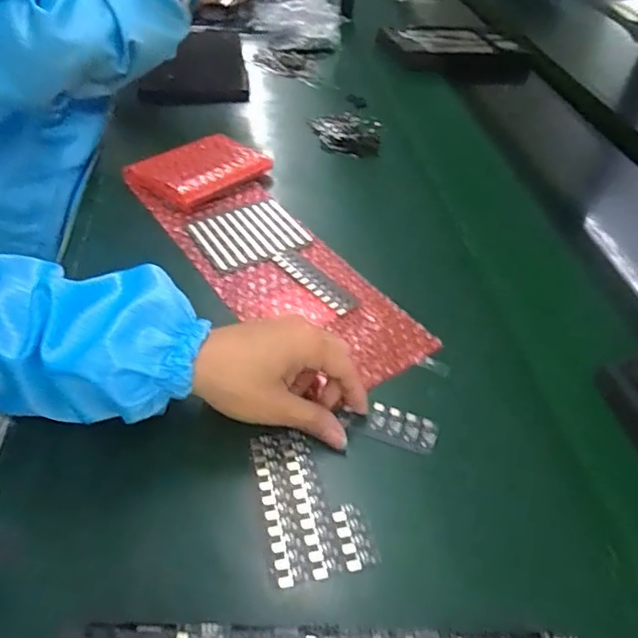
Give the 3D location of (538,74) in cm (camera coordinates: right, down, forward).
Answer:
(36.3, -40.5, 92.2)

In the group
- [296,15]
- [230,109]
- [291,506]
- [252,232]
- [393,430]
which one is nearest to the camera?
[291,506]

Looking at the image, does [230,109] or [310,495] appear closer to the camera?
[310,495]

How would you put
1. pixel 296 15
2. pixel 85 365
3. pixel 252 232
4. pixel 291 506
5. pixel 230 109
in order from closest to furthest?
pixel 85 365
pixel 291 506
pixel 252 232
pixel 230 109
pixel 296 15

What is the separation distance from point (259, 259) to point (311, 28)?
1.899 ft

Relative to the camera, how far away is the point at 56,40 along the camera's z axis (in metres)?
0.550

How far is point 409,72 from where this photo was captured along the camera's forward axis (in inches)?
36.36

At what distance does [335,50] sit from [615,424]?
777 mm

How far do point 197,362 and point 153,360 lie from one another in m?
0.025

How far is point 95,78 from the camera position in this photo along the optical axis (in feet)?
1.972

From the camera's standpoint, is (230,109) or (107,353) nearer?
(107,353)

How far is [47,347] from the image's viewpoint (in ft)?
1.057

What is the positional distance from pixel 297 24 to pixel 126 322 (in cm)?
75.0

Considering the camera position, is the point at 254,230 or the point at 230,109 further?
the point at 230,109

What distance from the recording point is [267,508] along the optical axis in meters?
0.340

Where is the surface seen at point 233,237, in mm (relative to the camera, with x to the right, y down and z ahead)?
(-81, -77, 530)

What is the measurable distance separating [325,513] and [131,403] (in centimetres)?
13.4

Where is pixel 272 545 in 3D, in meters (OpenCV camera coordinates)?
(-0.027, 0.132, 0.324)

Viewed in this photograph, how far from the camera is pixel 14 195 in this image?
76.7 centimetres

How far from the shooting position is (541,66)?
917mm

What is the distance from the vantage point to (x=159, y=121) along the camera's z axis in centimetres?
75.7

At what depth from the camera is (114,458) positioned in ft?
1.269

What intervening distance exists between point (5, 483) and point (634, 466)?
15.92 inches
